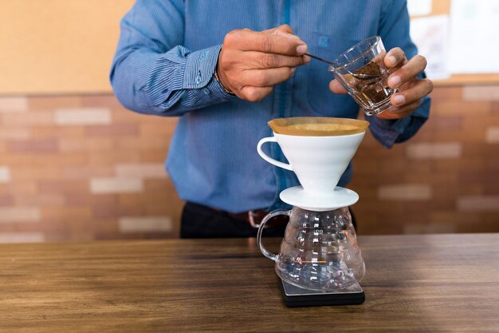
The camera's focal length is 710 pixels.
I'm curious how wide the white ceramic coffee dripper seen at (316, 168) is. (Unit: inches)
Close to 5.4 in.
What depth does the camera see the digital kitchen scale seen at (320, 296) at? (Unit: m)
The depth is 0.919 m.
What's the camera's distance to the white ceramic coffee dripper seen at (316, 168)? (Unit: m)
About 0.908 m from the camera.
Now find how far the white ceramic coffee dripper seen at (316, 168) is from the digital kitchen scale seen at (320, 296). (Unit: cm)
I get 16.6 cm.
